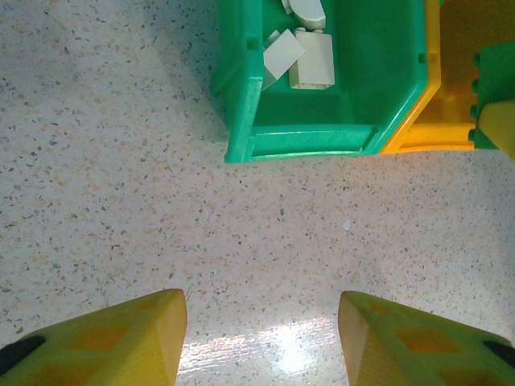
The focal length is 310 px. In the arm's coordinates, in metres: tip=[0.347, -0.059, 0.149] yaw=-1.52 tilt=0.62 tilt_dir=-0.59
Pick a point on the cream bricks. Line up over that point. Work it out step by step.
Cream bricks: pixel (312, 58)
Spot straight below the gripper: (185, 242)
Error right in the picture ≈ 0.089 m
Error up in the picture ≈ 0.137 m
Picture right, in the arm's axes = (cos(yaw), sin(yaw)) = (cos(-1.52), sin(-1.52)) = (0.051, -0.999)
Picture up, in the arm's axes = (-sin(yaw), cos(yaw)) = (0.999, 0.051)
Move = error right × picture right + error up × picture up = 0.089 × (0.051, -0.999) + 0.137 × (0.999, 0.051) = (0.141, -0.082) m
New position = tip + move = (0.347, -0.059) + (0.141, -0.082) = (0.488, -0.141) m
Length of the move = √(0.141² + (-0.082)²) = 0.163 m
Lined up before the move (within 0.02 m)? 0.163 ≥ 0.02, so no
